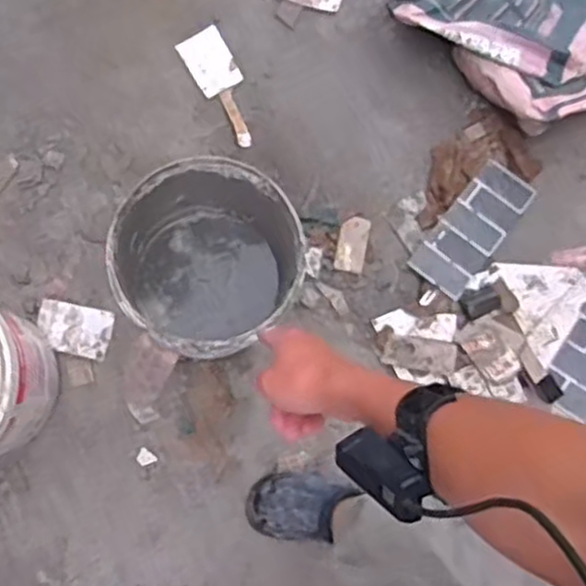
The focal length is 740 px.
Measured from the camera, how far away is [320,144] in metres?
1.55

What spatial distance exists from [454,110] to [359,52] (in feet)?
0.79

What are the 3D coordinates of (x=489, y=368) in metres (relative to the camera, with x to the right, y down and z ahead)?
(0.360, 0.134, 1.444)

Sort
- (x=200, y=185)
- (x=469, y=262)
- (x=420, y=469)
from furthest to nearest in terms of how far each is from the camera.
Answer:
(x=469, y=262)
(x=200, y=185)
(x=420, y=469)

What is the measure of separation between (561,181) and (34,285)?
1.10 m

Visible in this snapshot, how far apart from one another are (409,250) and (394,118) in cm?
29.5

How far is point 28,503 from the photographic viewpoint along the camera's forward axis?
1.41 metres

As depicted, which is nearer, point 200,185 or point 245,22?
point 200,185

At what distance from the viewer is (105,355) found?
145.4 cm

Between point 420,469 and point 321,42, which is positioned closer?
point 420,469

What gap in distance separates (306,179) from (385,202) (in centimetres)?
17.0

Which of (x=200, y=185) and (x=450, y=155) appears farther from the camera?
(x=450, y=155)

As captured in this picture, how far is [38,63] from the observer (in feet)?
5.09

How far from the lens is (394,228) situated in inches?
60.38

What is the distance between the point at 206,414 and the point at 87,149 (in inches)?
23.95

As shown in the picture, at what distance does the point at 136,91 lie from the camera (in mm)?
1563

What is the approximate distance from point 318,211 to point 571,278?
510 millimetres

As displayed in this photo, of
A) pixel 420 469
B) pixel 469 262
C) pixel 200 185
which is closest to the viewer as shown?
pixel 420 469

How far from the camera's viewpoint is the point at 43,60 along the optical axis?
1558 millimetres

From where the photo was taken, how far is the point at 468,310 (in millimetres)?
1480

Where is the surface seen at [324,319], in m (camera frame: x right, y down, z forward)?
(0.058, 0.048, 1.492)

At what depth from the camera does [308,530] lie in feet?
4.52

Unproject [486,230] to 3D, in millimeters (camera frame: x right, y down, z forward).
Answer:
(386, -131, 1540)
